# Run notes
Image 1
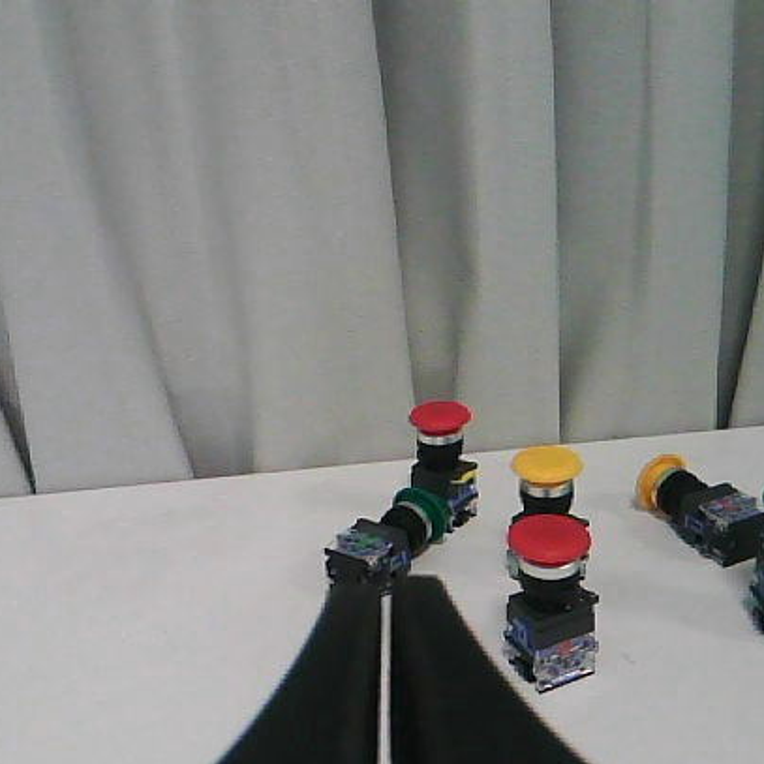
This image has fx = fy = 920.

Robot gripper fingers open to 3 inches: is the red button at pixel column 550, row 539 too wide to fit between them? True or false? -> False.
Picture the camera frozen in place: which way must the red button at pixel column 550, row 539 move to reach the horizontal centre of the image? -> Left.
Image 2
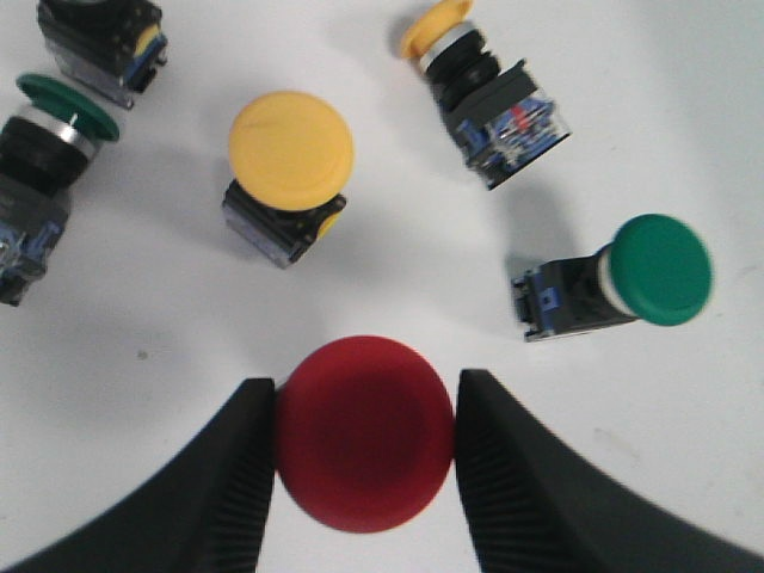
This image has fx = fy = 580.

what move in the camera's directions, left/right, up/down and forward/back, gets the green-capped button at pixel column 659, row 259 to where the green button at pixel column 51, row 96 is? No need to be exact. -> 8 inches to the left; 2 inches up; 0 inches forward.
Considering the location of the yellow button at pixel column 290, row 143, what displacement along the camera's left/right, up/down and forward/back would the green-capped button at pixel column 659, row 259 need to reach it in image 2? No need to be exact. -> 5 inches to the left; 1 inch up; 1 inch back.
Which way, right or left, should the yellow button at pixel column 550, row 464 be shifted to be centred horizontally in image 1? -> Left.
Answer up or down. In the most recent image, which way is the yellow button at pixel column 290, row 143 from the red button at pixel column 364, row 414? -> Up.
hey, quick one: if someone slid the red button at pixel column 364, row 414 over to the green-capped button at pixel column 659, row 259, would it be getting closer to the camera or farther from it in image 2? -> Farther.
